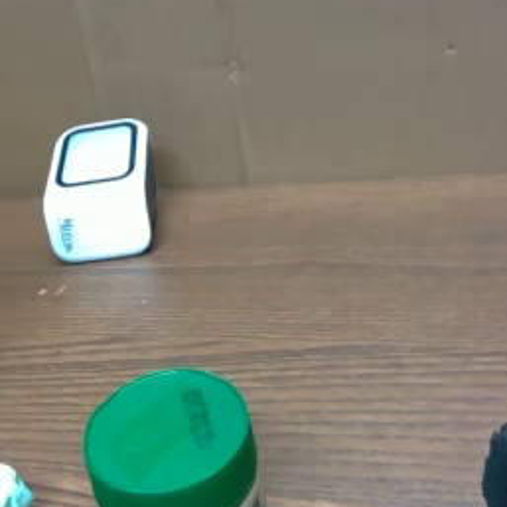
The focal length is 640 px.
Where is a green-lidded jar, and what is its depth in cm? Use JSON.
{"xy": [170, 436], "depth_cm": 24.1}
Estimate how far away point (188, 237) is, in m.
0.569
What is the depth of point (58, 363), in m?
0.434
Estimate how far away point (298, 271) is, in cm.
48.4
